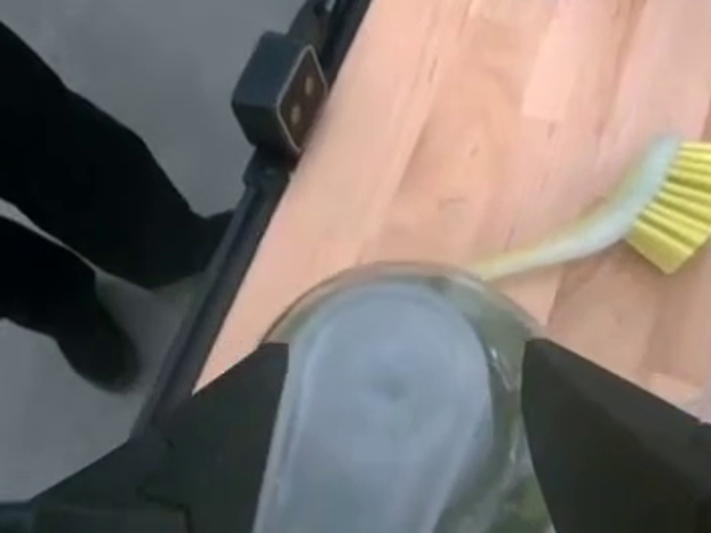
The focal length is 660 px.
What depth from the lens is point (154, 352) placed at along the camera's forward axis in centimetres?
119.3

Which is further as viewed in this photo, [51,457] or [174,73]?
[174,73]

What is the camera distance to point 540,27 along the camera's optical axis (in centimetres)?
37.1

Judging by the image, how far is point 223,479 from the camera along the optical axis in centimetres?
6.8

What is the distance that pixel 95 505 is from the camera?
0.181 ft

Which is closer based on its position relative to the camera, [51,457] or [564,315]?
[564,315]

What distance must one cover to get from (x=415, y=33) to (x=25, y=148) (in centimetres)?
56.9

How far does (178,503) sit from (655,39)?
0.383 metres

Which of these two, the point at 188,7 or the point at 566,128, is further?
the point at 188,7

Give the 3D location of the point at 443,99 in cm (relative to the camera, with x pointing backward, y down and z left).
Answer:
(-36.2, -9.3, -4.9)

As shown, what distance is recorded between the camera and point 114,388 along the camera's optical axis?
1183 mm

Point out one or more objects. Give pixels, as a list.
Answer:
- clear soap bottle (394, 424)

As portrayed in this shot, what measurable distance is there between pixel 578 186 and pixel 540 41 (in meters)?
0.092

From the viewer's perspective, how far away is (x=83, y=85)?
142.0 centimetres

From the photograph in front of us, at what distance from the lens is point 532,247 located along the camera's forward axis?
328 mm

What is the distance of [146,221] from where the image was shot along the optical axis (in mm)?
989

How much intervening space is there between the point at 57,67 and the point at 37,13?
17.6 cm

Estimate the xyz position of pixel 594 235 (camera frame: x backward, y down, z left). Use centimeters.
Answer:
(-31.4, -1.5, -11.5)
